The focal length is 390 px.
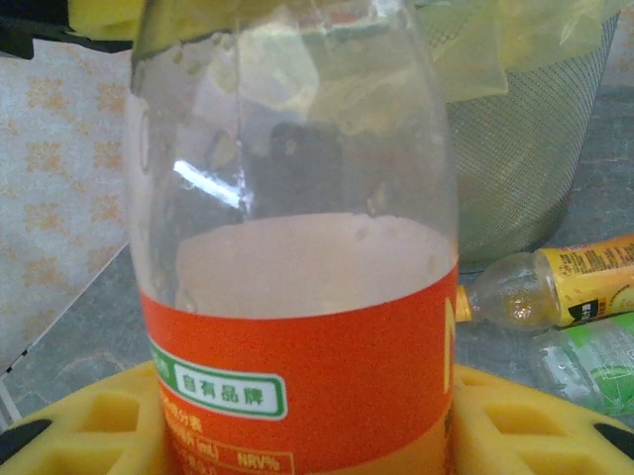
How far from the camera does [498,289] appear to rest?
0.31 metres

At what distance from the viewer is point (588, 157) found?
410mm

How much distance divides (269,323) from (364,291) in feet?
0.04

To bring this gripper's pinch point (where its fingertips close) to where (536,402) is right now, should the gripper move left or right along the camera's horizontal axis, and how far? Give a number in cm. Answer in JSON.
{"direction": "right", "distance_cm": 3.8}

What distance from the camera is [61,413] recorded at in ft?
0.20

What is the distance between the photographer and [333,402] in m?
0.05

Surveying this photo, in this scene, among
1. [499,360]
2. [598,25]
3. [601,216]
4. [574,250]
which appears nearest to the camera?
[598,25]

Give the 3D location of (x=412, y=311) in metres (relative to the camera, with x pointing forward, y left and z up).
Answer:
(0.054, -0.013, -0.011)

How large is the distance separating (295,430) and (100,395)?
0.04m

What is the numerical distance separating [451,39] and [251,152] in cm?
16.2

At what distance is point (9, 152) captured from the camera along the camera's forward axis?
558 millimetres

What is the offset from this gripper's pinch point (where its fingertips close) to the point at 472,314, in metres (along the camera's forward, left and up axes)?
(0.230, -0.126, -0.032)

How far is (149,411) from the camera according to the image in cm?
6.6

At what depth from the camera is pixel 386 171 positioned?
0.186 feet

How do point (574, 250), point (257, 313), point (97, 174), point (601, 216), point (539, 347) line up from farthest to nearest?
point (97, 174) → point (601, 216) → point (574, 250) → point (539, 347) → point (257, 313)

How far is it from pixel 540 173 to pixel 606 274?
8.8 centimetres

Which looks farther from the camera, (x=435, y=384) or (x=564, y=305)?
(x=564, y=305)

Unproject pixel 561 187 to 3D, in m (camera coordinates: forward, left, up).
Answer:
(0.319, -0.200, 0.039)

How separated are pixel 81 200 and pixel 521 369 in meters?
0.68

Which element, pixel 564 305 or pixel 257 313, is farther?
pixel 564 305

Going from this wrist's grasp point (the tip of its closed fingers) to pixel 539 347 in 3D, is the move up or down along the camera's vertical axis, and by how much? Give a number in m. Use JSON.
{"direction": "down", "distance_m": 0.045}

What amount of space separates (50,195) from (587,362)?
0.72m

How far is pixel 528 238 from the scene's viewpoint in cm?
34.9

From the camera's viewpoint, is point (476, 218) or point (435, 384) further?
point (476, 218)

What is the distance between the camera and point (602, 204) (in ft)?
1.23

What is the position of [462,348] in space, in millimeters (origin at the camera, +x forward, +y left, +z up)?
(343, -125, -102)

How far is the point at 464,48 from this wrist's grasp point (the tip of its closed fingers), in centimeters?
16.2
